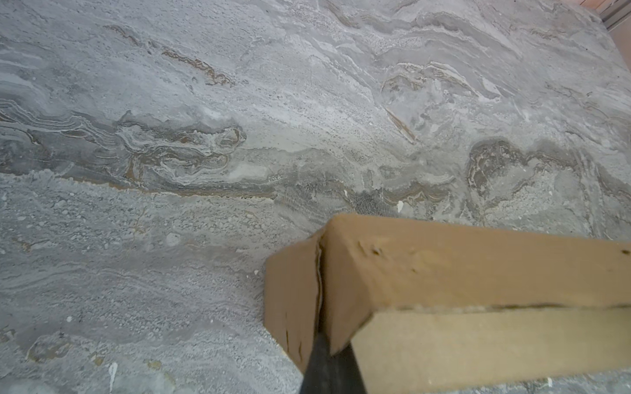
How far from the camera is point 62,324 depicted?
0.213 meters

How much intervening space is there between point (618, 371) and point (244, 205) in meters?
0.447

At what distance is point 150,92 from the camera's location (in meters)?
0.274

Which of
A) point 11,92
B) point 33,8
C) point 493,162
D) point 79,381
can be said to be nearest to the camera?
point 79,381

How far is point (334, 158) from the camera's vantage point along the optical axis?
0.306 meters

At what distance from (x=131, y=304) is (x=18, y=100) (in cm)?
17.9

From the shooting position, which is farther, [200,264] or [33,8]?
[33,8]

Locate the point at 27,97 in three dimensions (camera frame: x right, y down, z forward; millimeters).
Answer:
(-231, -76, 247)

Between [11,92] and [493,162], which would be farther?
[493,162]

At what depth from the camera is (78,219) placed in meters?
0.232

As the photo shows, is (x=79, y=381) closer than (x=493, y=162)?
Yes

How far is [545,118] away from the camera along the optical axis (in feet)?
1.404

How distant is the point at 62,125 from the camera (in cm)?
24.8

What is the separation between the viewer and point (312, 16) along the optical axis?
35.7 cm

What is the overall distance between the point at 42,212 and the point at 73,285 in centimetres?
5.7

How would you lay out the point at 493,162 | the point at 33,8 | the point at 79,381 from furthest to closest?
the point at 493,162 > the point at 33,8 > the point at 79,381

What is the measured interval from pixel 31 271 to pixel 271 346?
17.5 centimetres

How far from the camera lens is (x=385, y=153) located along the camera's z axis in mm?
326

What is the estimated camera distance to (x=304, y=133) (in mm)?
305

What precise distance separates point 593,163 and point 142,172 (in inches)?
23.59

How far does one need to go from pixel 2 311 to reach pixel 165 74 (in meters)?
0.204

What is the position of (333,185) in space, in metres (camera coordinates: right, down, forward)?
(0.019, -0.011, 0.297)

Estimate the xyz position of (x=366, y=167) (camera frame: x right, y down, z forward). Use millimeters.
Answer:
(56, -30, 314)
